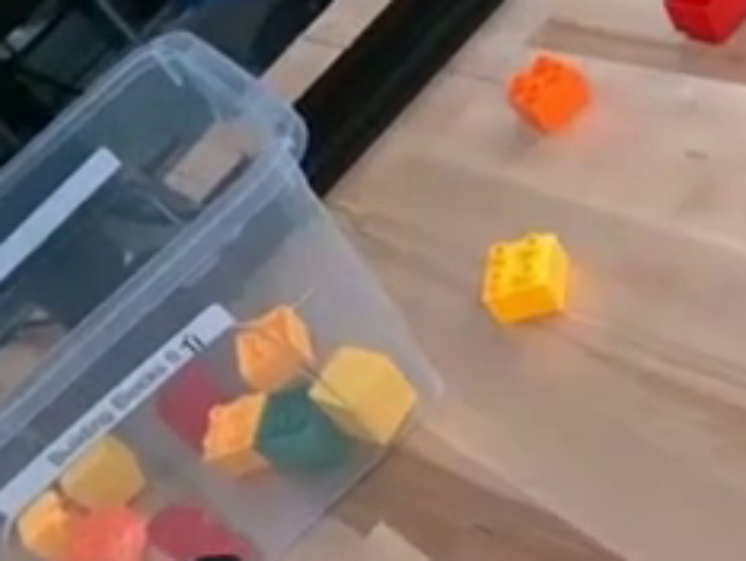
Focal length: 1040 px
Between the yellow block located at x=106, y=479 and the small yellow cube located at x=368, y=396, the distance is 11 centimeters.
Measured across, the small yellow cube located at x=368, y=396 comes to 3 centimeters.
